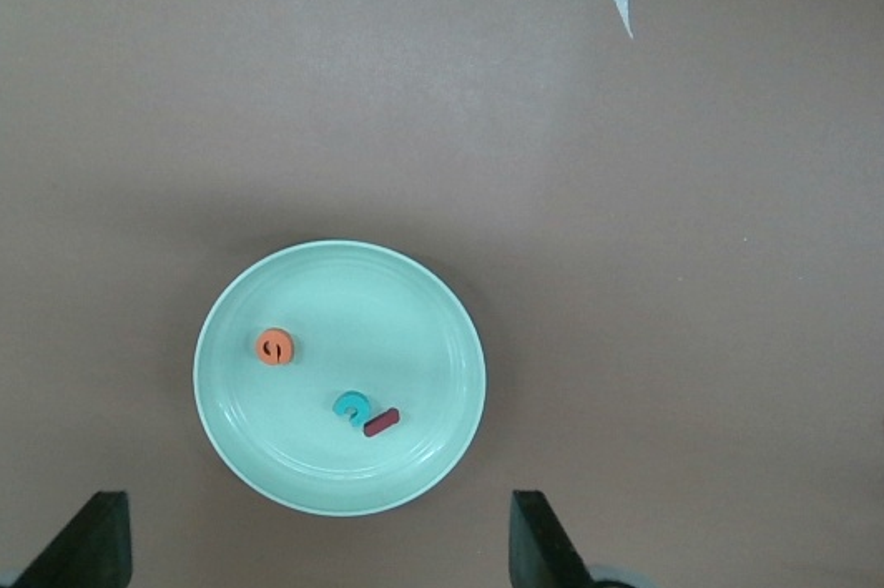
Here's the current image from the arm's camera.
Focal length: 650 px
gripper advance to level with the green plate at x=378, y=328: 28.3 centimeters
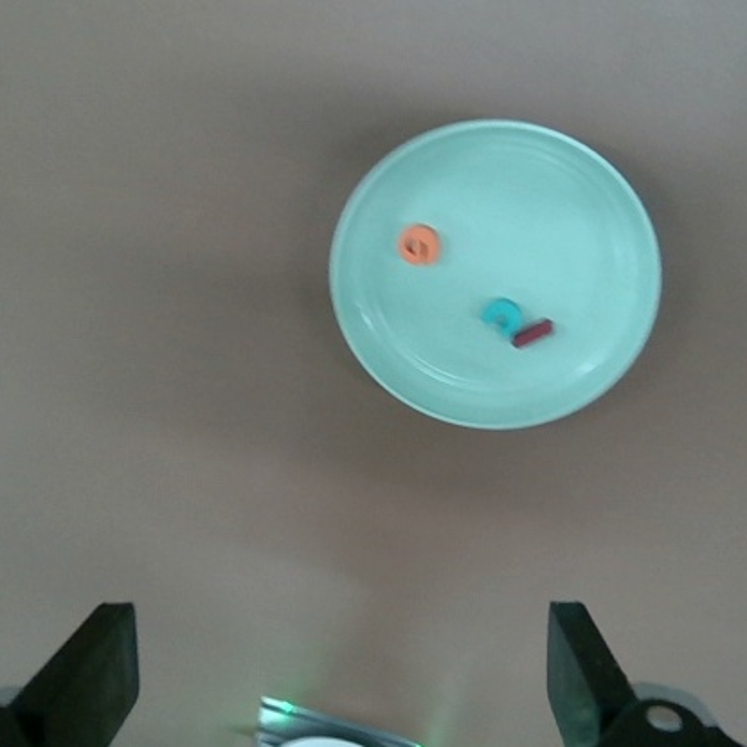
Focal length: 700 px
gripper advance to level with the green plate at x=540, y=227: 27.1 centimeters
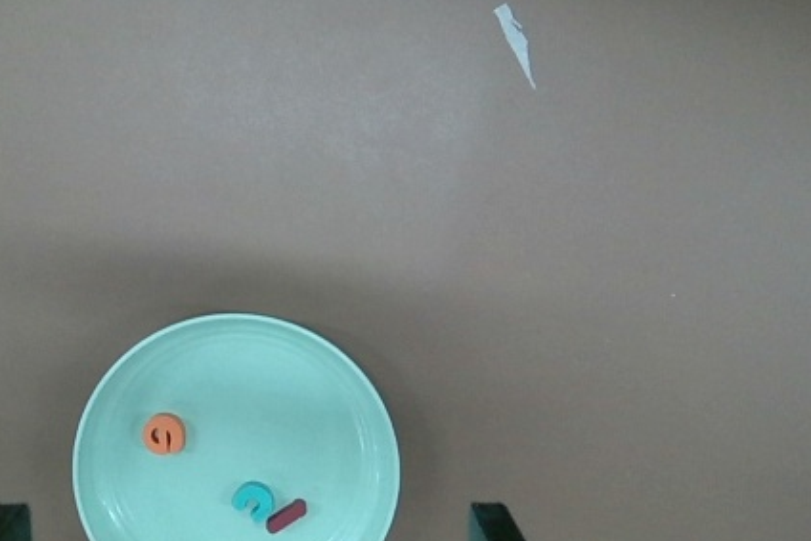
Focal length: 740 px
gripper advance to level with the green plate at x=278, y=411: 29.4 centimeters
